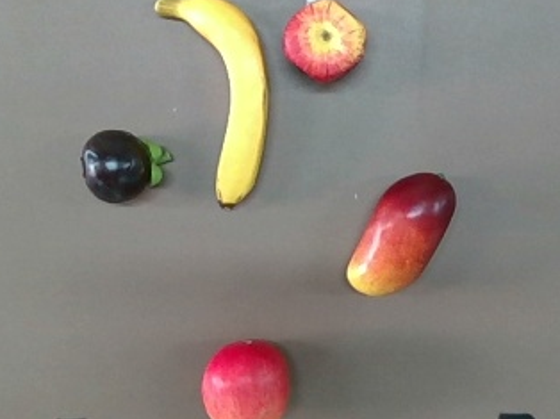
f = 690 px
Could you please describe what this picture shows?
Several fruits or imitation fruits, including a yellow banana, a red-and-yellow mango, a dark round fruit with green leaves and red apple-like fruits, are spread out on a plain grey-brown surface.
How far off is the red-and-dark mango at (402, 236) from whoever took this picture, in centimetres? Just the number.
57.5
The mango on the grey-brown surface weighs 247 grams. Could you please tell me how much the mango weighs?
The mango weighs 247 grams.
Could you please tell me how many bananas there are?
One banana.
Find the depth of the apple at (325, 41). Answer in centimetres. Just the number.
55.7
